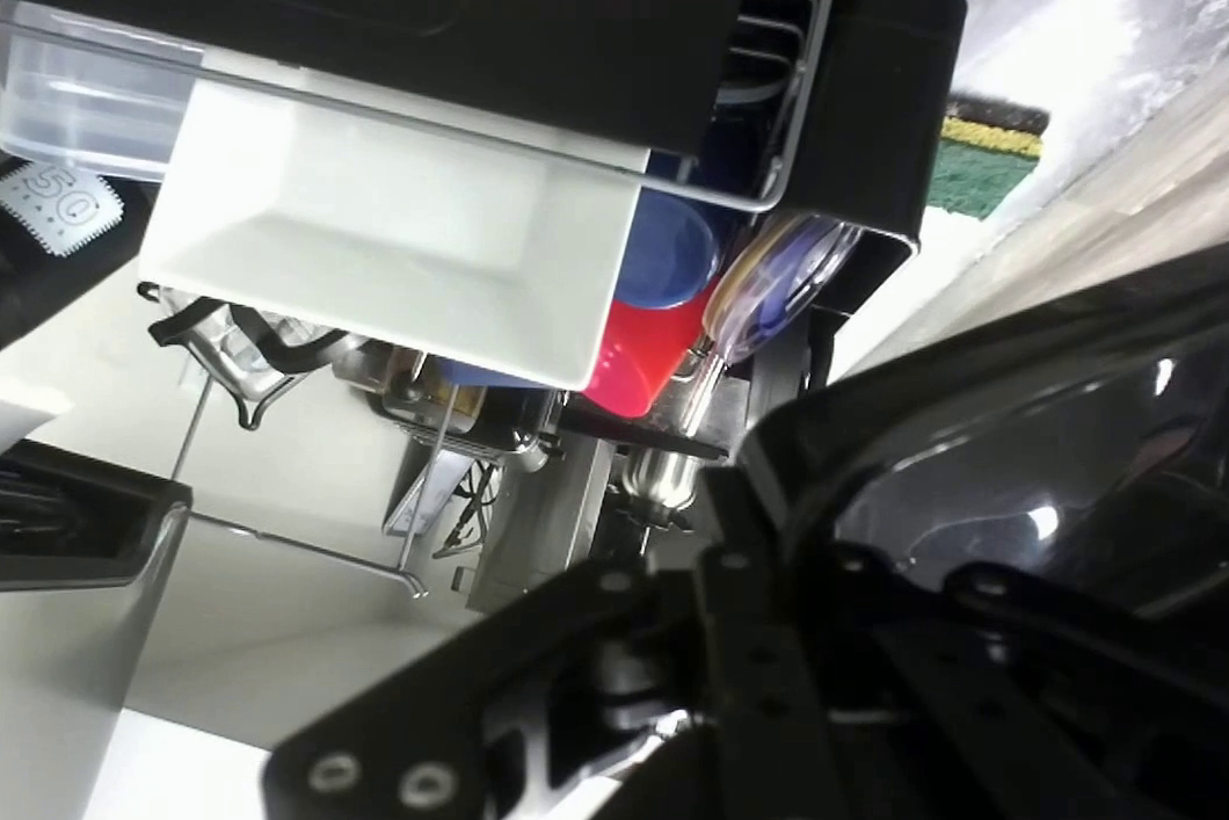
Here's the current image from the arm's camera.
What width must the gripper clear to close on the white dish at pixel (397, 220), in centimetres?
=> ~8.4 centimetres
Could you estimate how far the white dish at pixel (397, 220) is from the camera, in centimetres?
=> ~34.0 centimetres
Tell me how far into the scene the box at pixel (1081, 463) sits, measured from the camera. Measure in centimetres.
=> ~17.6 centimetres
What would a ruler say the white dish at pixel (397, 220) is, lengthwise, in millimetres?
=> ~181 millimetres
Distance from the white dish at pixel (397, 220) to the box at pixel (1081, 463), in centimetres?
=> ~25.9 centimetres
